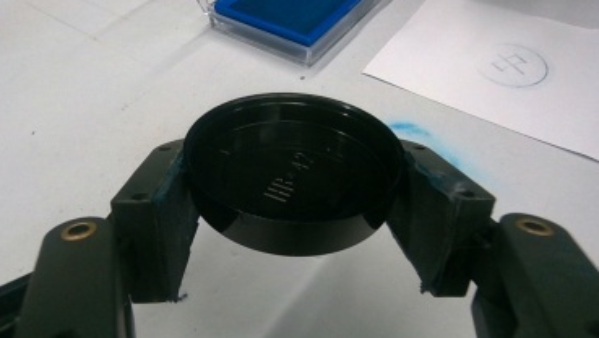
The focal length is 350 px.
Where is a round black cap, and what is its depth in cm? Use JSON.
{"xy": [296, 171], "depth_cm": 9.7}
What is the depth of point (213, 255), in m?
0.157
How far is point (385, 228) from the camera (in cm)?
15.7
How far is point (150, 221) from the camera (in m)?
0.072
